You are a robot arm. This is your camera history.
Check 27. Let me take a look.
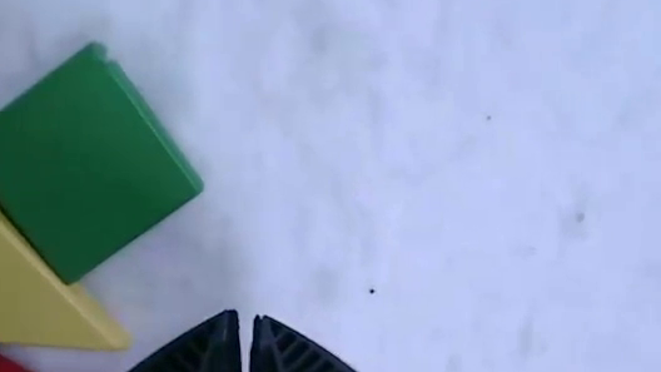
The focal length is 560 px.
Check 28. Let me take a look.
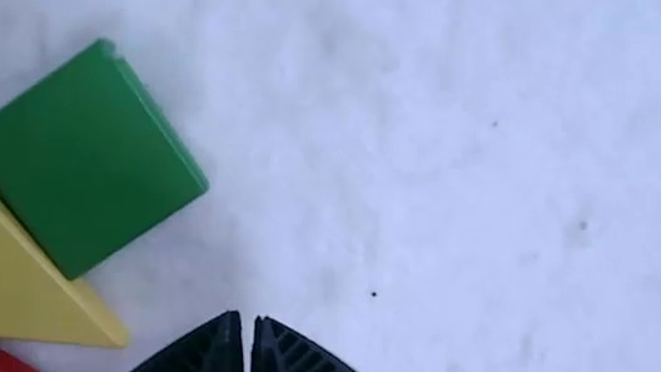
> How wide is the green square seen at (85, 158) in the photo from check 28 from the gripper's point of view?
approx. 3.7 cm
